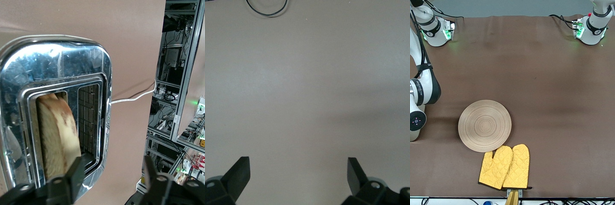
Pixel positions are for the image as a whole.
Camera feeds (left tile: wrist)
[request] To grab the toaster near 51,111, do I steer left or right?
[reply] left
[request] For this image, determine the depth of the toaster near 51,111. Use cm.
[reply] 16.0 centimetres
